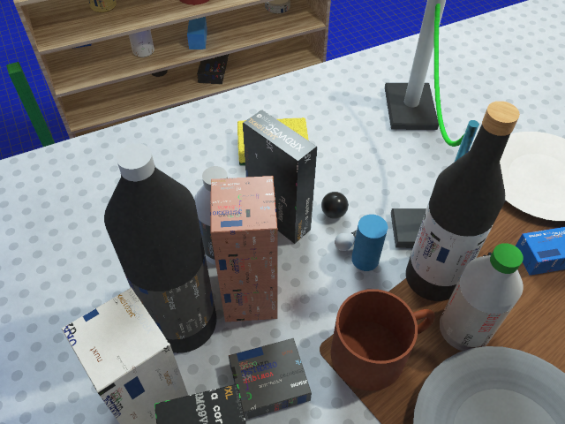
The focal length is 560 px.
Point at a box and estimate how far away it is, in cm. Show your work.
Position in the image: (270, 378)
Edge pixels: (261, 347), (279, 409)
Size in pixels = sqrt((279 - 261)**2 + (409 - 347)**2) = 65 px
Physical size ~ 7.5 cm
Distance = focal length * physical size / size in pixels = 560 * 7.5 / 65 = 64.6 cm
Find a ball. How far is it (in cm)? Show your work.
Position in the image: (335, 205)
Edge pixels: (321, 205), (348, 205)
Size in pixels = 348 - 321 = 27 px
Physical size ~ 3.8 cm
Distance = focal length * physical size / size in pixels = 560 * 3.8 / 27 = 78.8 cm
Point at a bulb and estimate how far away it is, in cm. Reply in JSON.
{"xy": [345, 240], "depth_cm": 77.9}
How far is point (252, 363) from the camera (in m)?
0.667
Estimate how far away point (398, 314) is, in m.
0.676
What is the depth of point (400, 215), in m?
0.815
